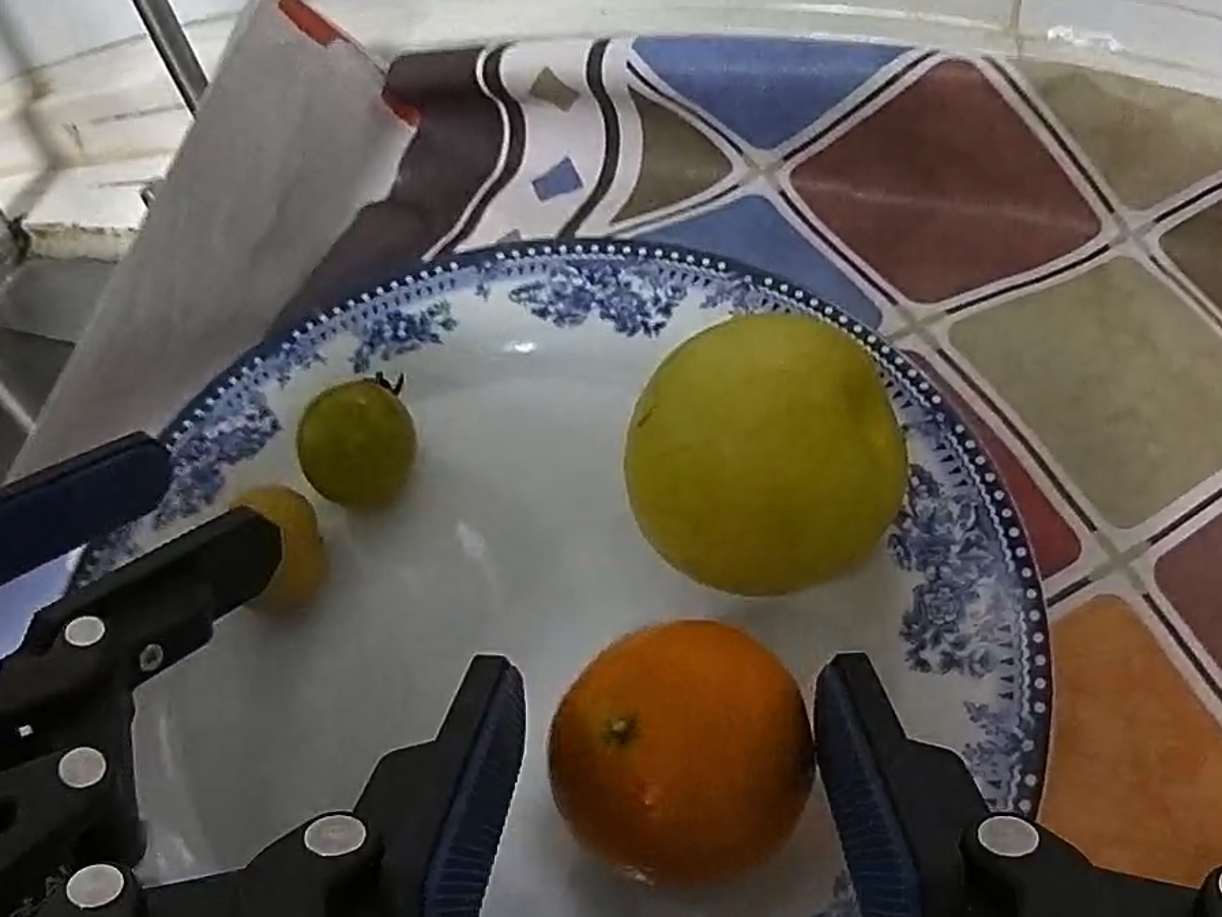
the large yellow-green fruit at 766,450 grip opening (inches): 1.9
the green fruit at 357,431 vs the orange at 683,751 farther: green fruit
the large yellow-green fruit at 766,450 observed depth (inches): 5.2
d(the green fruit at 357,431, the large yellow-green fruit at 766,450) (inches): 3.7
